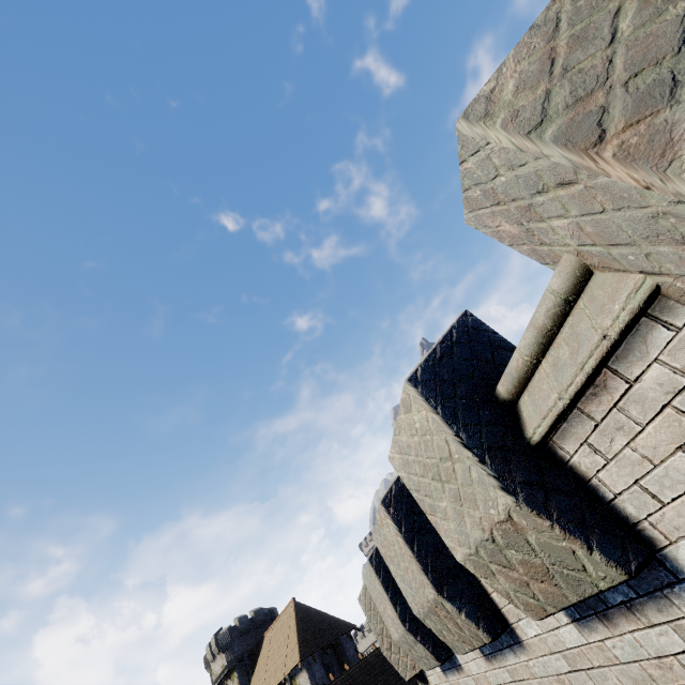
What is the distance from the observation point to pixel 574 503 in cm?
219

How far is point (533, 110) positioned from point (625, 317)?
106 centimetres

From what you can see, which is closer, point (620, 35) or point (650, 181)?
point (650, 181)

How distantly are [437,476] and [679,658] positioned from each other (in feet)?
5.58

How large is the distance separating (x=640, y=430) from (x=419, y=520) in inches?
128

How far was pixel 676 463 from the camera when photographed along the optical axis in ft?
5.78

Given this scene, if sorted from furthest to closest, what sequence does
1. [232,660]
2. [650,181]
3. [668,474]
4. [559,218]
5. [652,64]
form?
1. [232,660]
2. [668,474]
3. [559,218]
4. [652,64]
5. [650,181]

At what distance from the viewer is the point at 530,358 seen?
7.80 feet

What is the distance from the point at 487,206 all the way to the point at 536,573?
2562 millimetres

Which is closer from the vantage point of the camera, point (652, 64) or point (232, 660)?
point (652, 64)

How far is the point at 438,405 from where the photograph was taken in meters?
2.75

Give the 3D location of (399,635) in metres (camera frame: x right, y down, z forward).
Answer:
(1.01, 5.14, 6.02)

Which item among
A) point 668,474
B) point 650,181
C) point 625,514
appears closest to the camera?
point 650,181

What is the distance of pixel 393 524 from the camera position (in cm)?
445

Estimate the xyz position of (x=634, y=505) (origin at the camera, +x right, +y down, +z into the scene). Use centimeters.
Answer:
(173, 97, 203)

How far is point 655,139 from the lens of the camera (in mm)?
1091

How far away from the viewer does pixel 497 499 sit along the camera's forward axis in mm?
2316

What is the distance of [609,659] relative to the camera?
102 inches

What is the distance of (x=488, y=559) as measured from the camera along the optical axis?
109 inches

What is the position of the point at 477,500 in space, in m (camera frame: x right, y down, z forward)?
(1.00, 1.16, 2.52)

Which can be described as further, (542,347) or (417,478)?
(417,478)

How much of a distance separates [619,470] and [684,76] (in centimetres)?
195

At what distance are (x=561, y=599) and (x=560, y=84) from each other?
3103 millimetres
